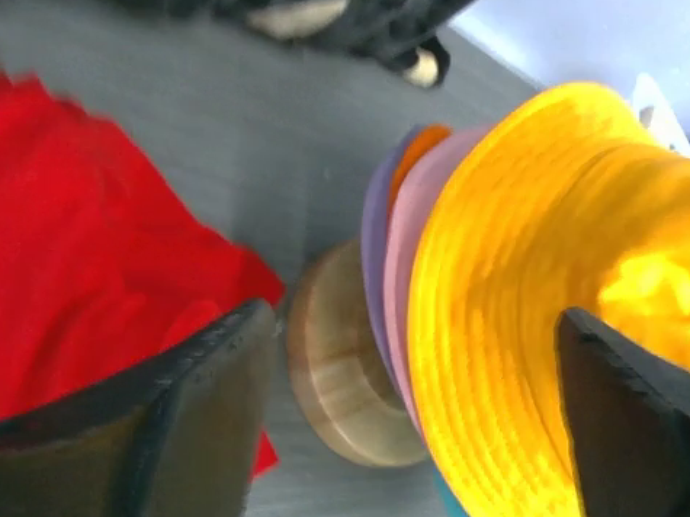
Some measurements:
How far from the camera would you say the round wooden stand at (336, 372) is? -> ~15.0 inches
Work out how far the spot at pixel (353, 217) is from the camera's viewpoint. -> ~17.7 inches
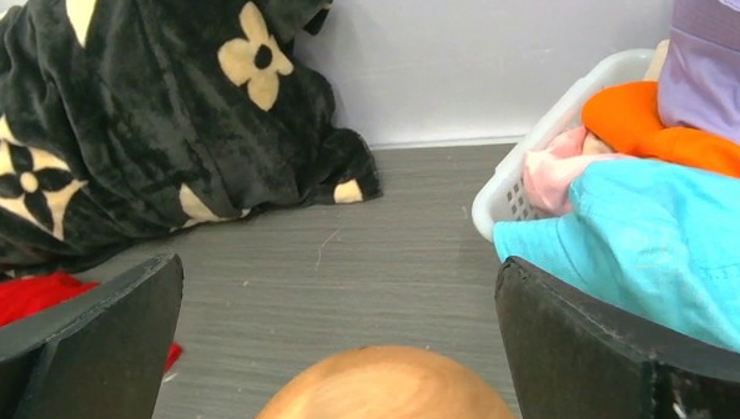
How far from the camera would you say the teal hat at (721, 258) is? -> ~11.3 inches
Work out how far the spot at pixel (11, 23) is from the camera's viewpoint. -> ~21.1 inches
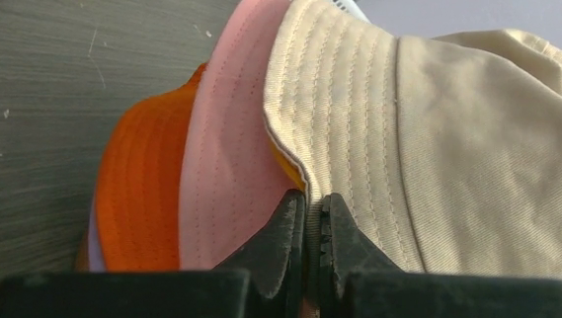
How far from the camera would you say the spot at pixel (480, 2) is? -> ~27.9 inches
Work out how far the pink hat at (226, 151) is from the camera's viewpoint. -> ~5.9 inches
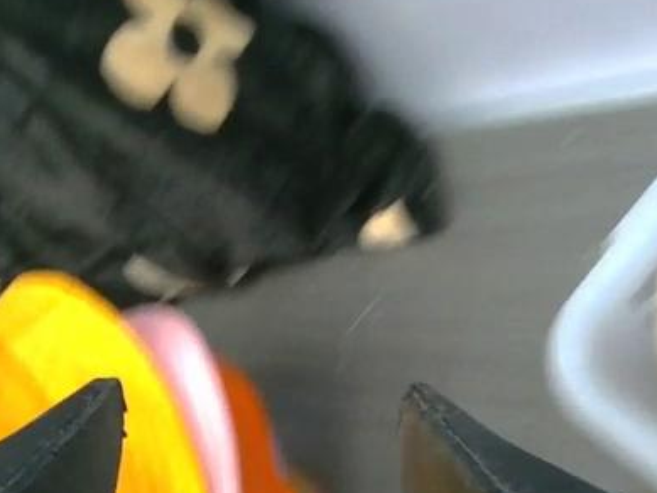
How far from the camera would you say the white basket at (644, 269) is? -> ~11.2 inches
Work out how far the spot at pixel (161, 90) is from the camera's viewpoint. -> ~16.9 inches
